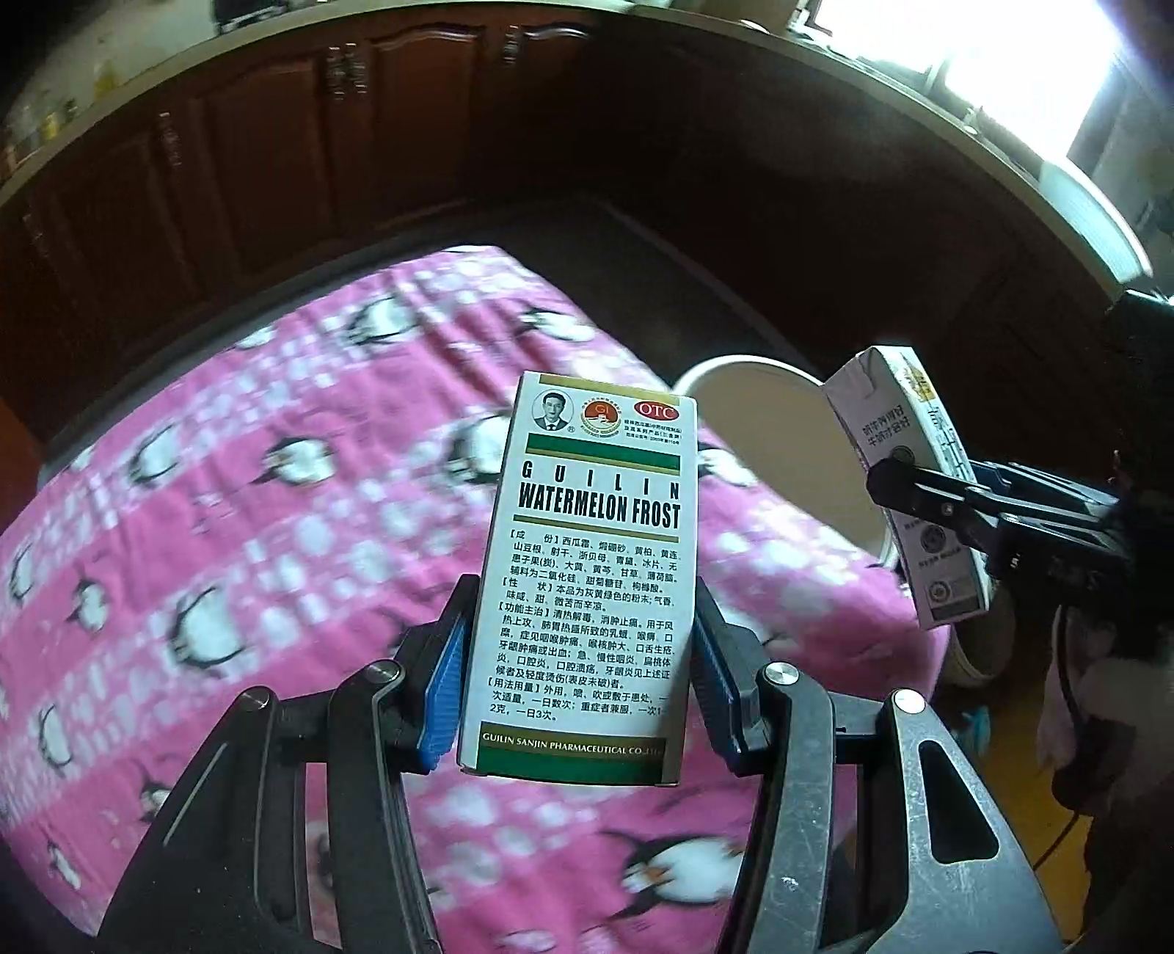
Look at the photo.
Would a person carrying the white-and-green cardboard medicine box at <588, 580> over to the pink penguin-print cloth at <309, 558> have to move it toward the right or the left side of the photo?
Left.
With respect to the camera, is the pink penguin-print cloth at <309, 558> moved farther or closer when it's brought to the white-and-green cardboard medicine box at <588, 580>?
Closer.
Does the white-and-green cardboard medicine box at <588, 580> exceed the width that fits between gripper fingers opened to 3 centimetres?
Yes.
